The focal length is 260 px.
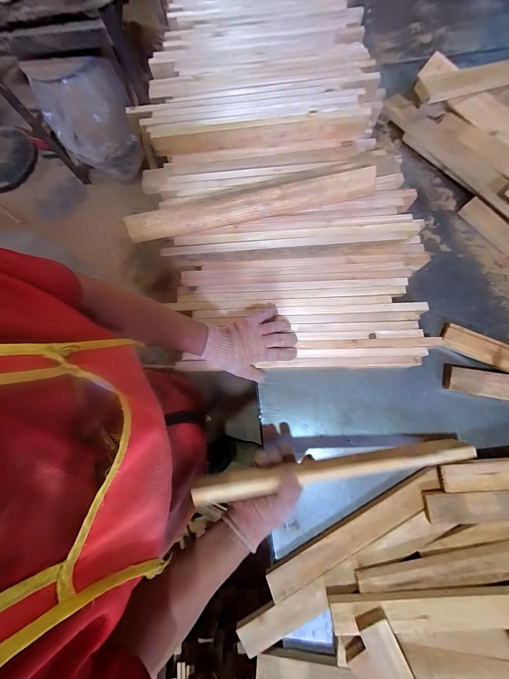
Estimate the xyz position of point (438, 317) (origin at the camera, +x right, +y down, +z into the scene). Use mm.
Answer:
(410, -49, 586)

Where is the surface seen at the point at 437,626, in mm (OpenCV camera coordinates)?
(318, 498, 456)

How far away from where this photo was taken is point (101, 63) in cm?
107.7

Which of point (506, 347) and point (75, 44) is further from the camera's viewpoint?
point (75, 44)

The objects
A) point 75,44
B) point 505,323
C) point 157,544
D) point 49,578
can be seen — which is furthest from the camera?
point 75,44

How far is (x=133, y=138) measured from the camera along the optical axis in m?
1.328

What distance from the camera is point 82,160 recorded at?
1.445 m

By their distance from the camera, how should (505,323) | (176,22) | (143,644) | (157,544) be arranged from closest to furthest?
(157,544) → (143,644) → (505,323) → (176,22)

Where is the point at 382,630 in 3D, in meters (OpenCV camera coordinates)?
(0.213, 0.483, 0.437)

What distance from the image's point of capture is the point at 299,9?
0.717 m

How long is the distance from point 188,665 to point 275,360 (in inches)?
29.04

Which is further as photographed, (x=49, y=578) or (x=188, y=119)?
(x=188, y=119)

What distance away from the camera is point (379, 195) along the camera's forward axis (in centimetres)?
54.2

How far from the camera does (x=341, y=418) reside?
55.9 centimetres

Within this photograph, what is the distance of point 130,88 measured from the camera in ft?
3.916

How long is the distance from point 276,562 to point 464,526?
1.197 ft

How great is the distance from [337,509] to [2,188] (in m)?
2.578

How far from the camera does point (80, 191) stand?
170.0cm

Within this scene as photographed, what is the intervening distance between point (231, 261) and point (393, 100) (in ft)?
1.906

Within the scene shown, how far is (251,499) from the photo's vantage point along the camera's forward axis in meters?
0.412

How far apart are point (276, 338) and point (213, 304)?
16.0 centimetres

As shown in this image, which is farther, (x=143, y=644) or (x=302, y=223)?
(x=302, y=223)

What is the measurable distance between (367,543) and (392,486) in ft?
0.385
